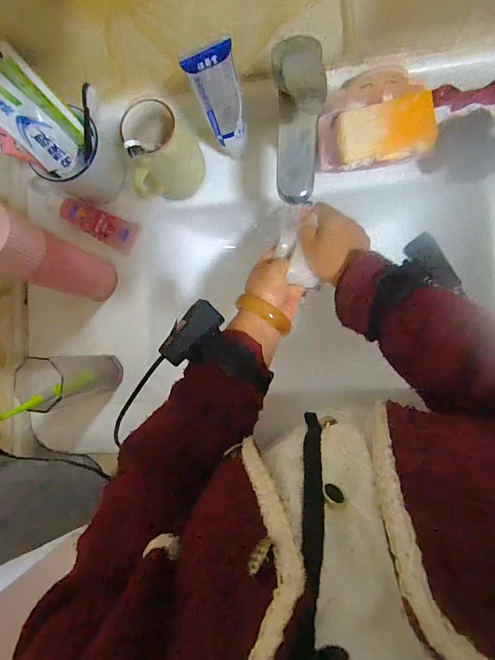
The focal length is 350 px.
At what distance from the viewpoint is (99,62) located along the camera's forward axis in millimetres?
416

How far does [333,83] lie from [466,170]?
20.5cm

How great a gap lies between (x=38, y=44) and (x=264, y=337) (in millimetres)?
416

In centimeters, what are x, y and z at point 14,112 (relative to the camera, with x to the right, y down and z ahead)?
(-26.6, -25.0, 40.1)

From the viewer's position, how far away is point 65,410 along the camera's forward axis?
0.489m

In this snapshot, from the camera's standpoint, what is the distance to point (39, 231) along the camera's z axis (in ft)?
1.163

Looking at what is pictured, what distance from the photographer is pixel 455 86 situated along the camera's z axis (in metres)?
0.439

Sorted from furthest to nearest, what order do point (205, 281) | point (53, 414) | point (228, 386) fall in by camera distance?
point (205, 281), point (53, 414), point (228, 386)

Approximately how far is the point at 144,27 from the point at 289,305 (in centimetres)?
34.2

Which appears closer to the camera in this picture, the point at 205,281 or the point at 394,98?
the point at 394,98

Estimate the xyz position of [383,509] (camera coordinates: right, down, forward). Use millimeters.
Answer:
(68, 89, 174)

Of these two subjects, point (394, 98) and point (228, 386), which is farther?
point (394, 98)

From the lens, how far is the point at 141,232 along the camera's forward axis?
1.662 ft

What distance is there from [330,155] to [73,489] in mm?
525

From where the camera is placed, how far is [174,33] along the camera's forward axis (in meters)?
0.389

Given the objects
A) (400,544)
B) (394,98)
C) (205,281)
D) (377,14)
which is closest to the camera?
(400,544)

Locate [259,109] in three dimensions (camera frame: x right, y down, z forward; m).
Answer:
(0.016, -0.298, 0.473)

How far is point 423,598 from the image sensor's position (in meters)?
0.138

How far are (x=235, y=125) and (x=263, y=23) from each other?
4.00 inches

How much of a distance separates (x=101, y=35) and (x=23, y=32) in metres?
0.084

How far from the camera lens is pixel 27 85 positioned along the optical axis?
408mm

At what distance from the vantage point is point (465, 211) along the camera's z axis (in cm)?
47.2

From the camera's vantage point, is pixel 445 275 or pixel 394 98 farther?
pixel 394 98
